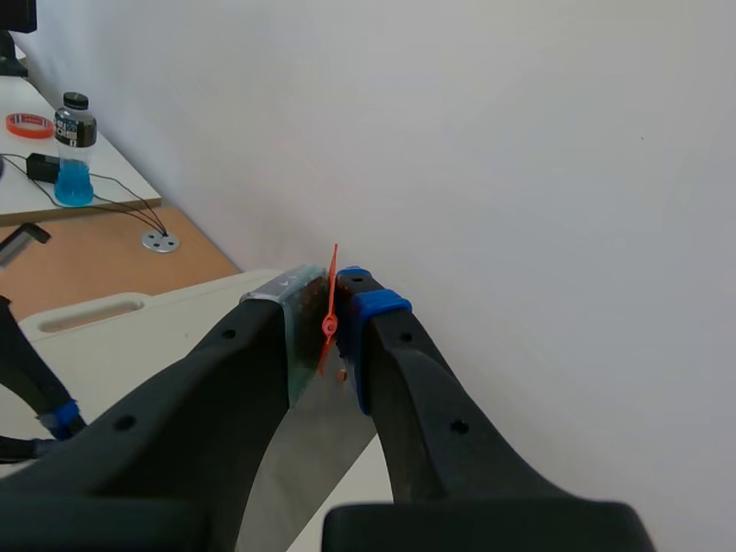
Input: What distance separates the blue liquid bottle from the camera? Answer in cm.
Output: 81.0
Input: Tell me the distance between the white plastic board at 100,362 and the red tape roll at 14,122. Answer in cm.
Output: 91.3
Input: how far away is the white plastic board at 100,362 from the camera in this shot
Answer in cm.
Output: 43.8
